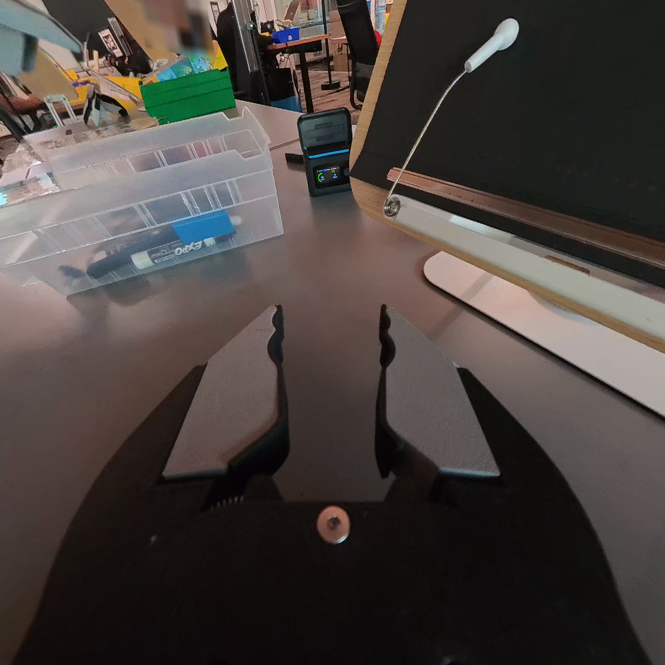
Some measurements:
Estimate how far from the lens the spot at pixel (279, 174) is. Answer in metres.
0.501 metres
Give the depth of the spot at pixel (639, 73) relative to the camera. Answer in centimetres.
10.8 centimetres
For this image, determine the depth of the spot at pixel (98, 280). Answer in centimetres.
32.3 centimetres
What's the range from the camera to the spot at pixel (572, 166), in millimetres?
125 millimetres
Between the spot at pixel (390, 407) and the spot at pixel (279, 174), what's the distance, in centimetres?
53.3 centimetres
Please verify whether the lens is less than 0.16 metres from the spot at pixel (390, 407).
Yep
